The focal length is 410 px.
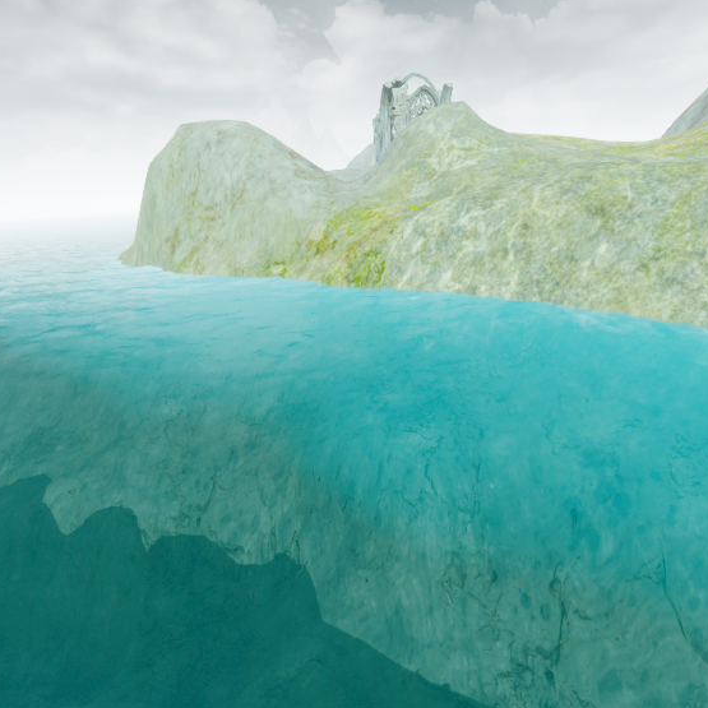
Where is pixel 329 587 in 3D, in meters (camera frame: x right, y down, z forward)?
(-0.64, 6.12, 10.93)

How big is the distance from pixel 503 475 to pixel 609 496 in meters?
2.13

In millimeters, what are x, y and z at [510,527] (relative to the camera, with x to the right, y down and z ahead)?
(3546, 3899, 9316)

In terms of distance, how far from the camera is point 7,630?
13.3 m

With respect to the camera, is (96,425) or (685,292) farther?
(96,425)

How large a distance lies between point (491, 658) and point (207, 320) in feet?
52.3

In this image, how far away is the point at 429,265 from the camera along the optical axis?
15295 millimetres

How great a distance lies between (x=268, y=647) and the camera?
36.5 ft

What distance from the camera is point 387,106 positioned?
4824 cm

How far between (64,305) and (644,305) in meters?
31.9

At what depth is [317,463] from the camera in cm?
1213

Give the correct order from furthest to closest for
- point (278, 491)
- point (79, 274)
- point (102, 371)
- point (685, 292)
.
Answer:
point (79, 274)
point (102, 371)
point (278, 491)
point (685, 292)

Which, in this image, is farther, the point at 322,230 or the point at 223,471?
the point at 322,230

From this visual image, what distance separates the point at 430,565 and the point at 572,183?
12954 millimetres

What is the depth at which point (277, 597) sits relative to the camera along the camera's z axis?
12235mm

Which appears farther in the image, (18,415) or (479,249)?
(18,415)

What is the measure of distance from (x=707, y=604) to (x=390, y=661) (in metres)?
6.21

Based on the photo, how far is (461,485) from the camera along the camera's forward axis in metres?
9.81

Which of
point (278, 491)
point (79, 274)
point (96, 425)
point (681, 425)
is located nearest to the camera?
point (681, 425)

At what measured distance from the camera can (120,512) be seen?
1404cm

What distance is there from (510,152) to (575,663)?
18733mm

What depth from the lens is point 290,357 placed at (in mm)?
15975

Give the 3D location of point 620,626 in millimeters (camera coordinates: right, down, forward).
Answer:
(5289, 5395, 8225)
